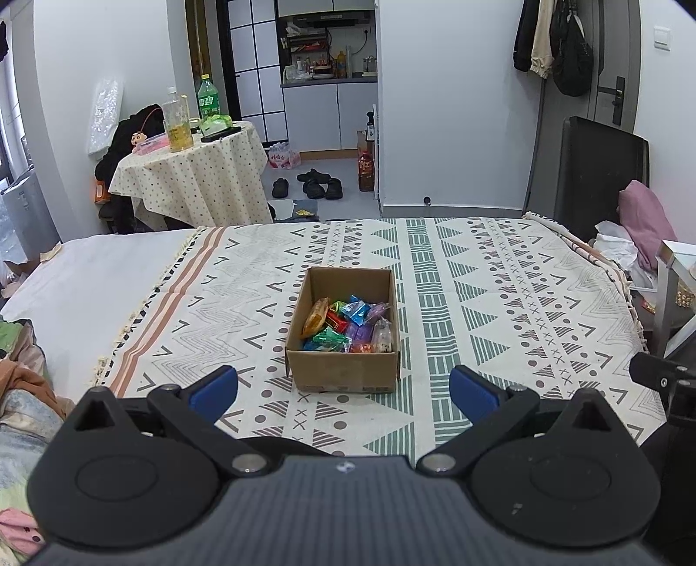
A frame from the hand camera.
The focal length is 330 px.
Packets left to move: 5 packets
Q1. How far are the open brown cardboard box at (343, 370) and the patterned bedspread at (500, 304) from each other in cm? Digits only.
A1. 36.5

Q2. Can you tell me whether the point at (537, 324) or the spot at (87, 278) is closer to the camera?
A2. point at (537, 324)

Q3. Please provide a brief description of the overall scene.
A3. The photo shows a lived-in room in which an open carton of colourful packets rests on a patterned cover, with a dark two-sided gripper in the foreground. Behind it are a cloth-covered table holding bottles, several shoes on the floor and a kitchen area. Garments and a bag hang near a door on the right.

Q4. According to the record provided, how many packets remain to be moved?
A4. According to the record, 5 packets remain to be moved.

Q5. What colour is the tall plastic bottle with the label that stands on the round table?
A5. The tall labelled bottle on the round table is green.

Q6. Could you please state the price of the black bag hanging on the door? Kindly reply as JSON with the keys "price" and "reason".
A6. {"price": null, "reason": "The price of the bag cannot be determined from the photo."}

Q7. Please report the distance between the lens and the point at (300, 153). Measure in cm. Digits only.
A7. 273.6

Q8. I want to know how far the round clothed table at (191, 174) is from the camera. Measure in cm. Digits only.
A8. 89.7

